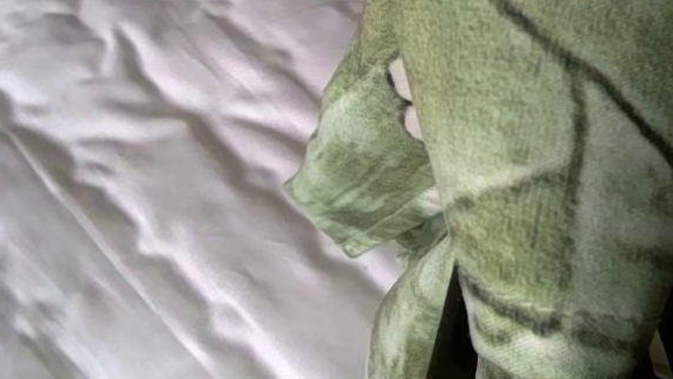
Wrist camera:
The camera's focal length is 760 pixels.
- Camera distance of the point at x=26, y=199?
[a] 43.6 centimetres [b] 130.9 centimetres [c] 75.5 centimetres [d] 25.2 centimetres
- [a]
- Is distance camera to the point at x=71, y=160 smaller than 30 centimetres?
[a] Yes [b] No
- [b]
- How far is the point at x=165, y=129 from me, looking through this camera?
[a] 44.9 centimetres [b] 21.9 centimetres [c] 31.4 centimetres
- [a]
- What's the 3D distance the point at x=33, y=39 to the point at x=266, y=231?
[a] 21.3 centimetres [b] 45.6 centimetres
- [a]
